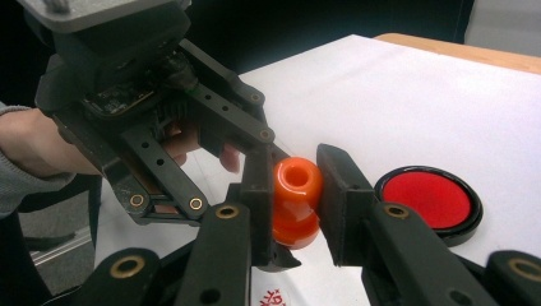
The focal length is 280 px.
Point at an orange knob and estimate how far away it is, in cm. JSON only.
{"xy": [297, 175], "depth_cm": 8.5}
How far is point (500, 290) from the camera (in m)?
0.05
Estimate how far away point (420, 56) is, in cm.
42.4
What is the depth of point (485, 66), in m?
0.36
